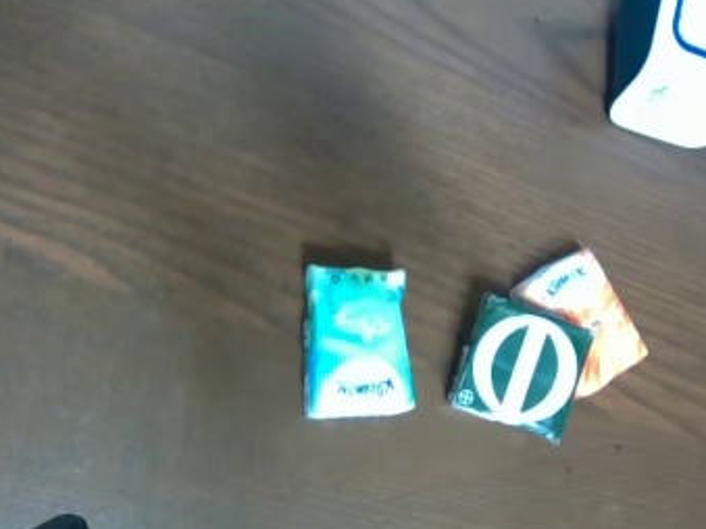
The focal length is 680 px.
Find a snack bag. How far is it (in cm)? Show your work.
Pixel: (567, 286)
Endpoints: (548, 267), (616, 374)
Size in pixels = sqrt((616 - 548)**2 + (374 - 267)**2) = 127 px
Real size ~ 7.3 cm
Distance from the camera = focal length * real size / size in pixels = 680 * 7.3 / 127 = 39.1 cm
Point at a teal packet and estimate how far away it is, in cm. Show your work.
Pixel: (359, 365)
Endpoints: (359, 269), (359, 415)
Size in pixels = 415 - 269 = 146 px
Real size ~ 7.2 cm
Distance from the camera = focal length * real size / size in pixels = 680 * 7.2 / 146 = 33.5 cm
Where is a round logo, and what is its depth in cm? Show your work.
Pixel: (544, 334)
Endpoints: (510, 317), (539, 419)
Size in pixels = sqrt((539 - 510)**2 + (419 - 317)**2) = 106 px
Real size ~ 5.6 cm
Distance from the camera = focal length * real size / size in pixels = 680 * 5.6 / 106 = 35.9 cm
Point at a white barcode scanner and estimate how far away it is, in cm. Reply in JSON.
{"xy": [692, 23], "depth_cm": 41.5}
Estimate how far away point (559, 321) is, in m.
0.363
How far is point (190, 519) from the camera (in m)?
0.319
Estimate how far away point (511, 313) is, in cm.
35.9
